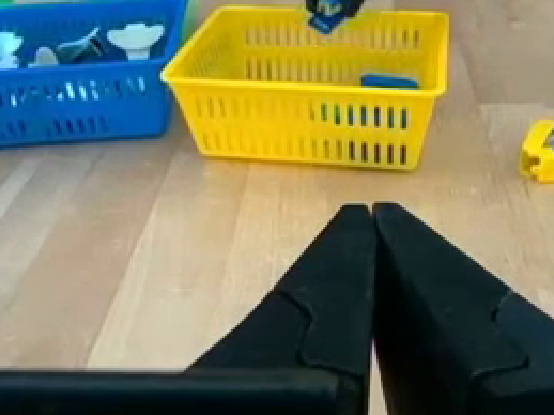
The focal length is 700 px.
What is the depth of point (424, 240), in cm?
9.0
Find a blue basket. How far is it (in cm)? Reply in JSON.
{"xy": [103, 99], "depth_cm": 40.8}
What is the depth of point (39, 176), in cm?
39.6
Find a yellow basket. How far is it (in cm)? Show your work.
Location: (330, 114)
Edges: (163, 76), (443, 93)
Size in the image = sqrt((443 - 163)^2 + (93 - 76)^2) = 281 px
Real size: about 14.9 cm
Depth = focal length * real size / size in the image = 700 * 14.9 / 281 = 37.1 cm
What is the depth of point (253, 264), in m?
0.321
